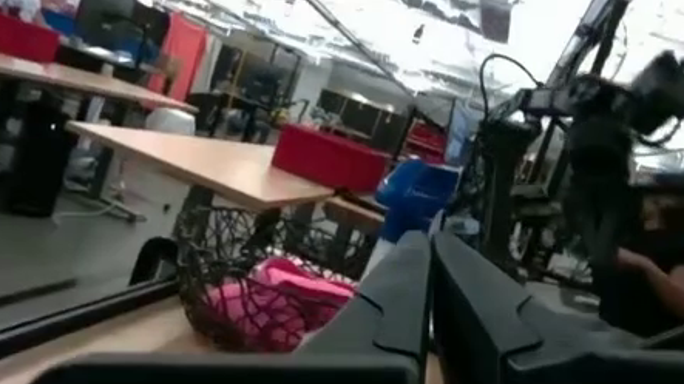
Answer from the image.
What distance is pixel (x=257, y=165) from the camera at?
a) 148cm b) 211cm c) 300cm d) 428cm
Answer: b
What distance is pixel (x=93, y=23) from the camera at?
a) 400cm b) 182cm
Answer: a
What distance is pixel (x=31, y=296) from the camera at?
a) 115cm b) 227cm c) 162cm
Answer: b
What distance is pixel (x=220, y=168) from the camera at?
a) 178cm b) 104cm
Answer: a
